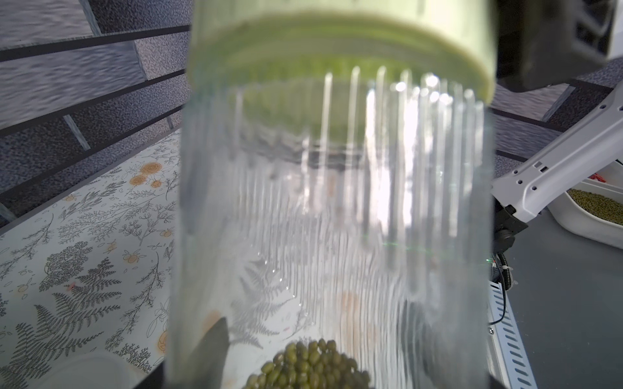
The range from the camera to pixel (89, 36) is 16.3 in.
Judging by eye, pixel (103, 34) is 17.1 in from the camera.
In this image, the depth of pixel (558, 124) is roughly 20.8 in.
In this image, the depth of pixel (103, 111) is roughly 18.5 in.
The depth of pixel (563, 151) is 11.9 in.
Looking through the camera, pixel (131, 66) is about 19.6 in away.
